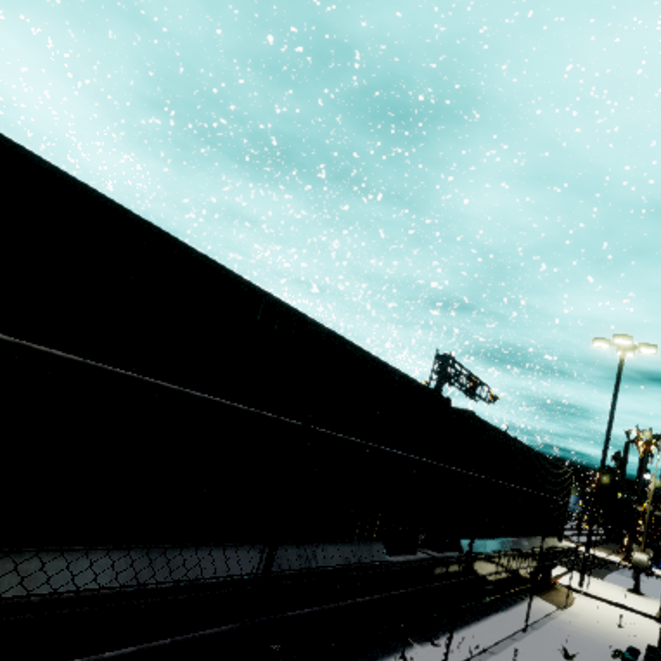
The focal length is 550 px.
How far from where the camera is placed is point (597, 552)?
40.1m

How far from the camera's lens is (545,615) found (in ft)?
46.0

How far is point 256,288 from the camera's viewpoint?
17.3ft

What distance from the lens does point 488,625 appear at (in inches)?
458

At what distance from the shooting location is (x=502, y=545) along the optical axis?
1278 cm

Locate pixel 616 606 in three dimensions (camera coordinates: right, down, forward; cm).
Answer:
(1033, 995, 1906)

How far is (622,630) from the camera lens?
15.3 metres

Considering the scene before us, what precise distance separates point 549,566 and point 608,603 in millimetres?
3440

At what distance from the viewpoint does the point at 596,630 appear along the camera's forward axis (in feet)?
47.3

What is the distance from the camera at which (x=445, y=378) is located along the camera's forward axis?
29.0m

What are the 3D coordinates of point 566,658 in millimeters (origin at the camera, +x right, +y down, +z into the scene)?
(4833, 6698, 10850)

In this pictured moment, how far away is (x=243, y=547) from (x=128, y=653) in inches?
81.8

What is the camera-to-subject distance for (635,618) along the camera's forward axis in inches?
700

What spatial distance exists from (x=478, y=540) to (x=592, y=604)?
10.3 m

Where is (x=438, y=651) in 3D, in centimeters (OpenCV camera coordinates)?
(185, 544, 915)

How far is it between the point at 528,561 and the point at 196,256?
1456 cm
